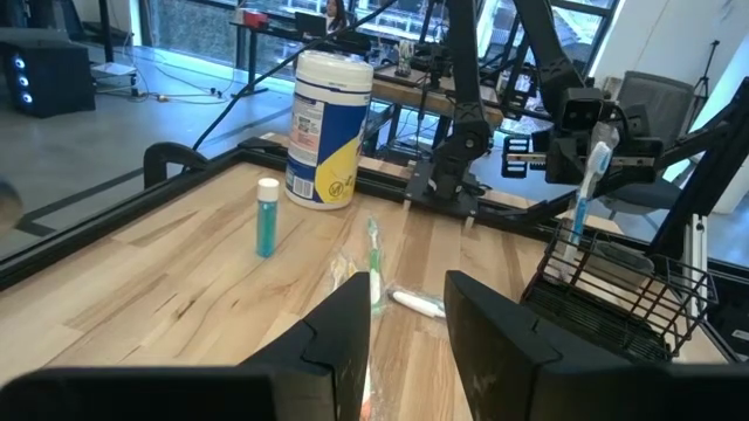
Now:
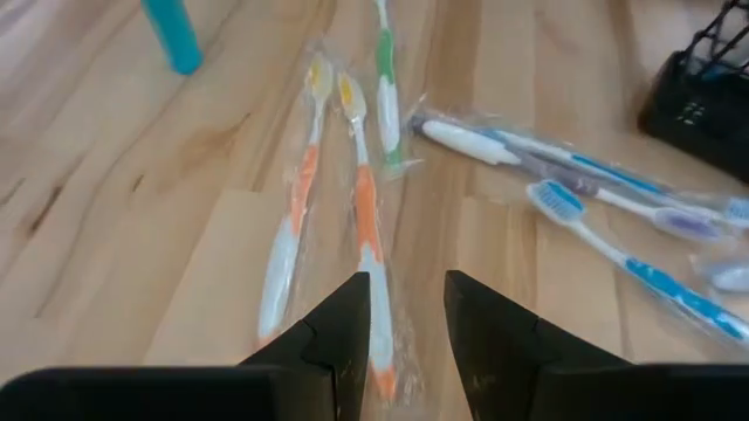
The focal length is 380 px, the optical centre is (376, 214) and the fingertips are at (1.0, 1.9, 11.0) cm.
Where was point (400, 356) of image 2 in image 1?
[374, 396]
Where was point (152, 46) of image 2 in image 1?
[251, 241]
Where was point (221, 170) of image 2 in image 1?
[280, 302]
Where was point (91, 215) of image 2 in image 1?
[209, 315]
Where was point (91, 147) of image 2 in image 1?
[212, 284]
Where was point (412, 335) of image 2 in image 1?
[381, 392]
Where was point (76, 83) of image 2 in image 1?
[207, 254]
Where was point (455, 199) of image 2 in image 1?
[410, 331]
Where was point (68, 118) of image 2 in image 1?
[201, 269]
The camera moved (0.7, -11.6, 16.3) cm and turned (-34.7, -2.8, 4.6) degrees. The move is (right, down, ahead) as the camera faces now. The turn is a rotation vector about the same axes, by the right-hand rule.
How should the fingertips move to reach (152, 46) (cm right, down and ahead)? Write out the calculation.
Same point in image 1: (251, 241)
Lens distortion: small
Corrected for the turn = (251, 241) rotated by (34.7, 2.8, -4.6) degrees = (248, 3)
Shift in x = 248 - 152 = 96 px
Pixels from centre = 248 - 376 = -128 px
Depth = (focal length * move right - pixels from centre * move ahead) / shift = (380 * 0.7 - (-128) * 16.3) / 96 = (266 - (-2086.4)) / 96 = 2352.4 / 96 = 24.5 cm
Right of the camera ~ -14.6 cm
Down from the camera ~ -11.0 cm
From the fingertips = (right, down, depth) - fingertips = (-14.6, -11.0, 24.5) - (1.0, 1.9, 11.0) = (-15.6, -12.9, 13.5) cm
Between the fingers? no
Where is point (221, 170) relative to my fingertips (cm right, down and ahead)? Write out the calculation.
Same point in image 1: (280, 302)
Lens distortion: small
Corrected for the turn = (280, 302) rotated by (34.7, 2.8, -4.6) degrees = (294, 71)
Shift in y = 71 - 170 = -99 px
Pixels from centre = 71 - 214 = -143 px
Depth = (focal length * move down - pixels from centre * move ahead) / shift = (380 * (-11.6) - (-143) * 16.3) / (-99) = (-4408 - (-2330.9)) / (-99) = -2077.1 / (-99) = 21.0 cm
Right of the camera = (x - centre x) * depth / focal length = (221 - 376) * 21.0 / 380 = -8.6 cm
Down from the camera = (y - centre y) * depth / focal length = (170 - 214) * 21.0 / 380 = -2.4 cm
From the fingertips = (right, down, depth) - fingertips = (-8.6, -2.4, 21.0) - (1.0, 1.9, 11.0) = (-9.6, -4.3, 10.0) cm
Between the fingers? no
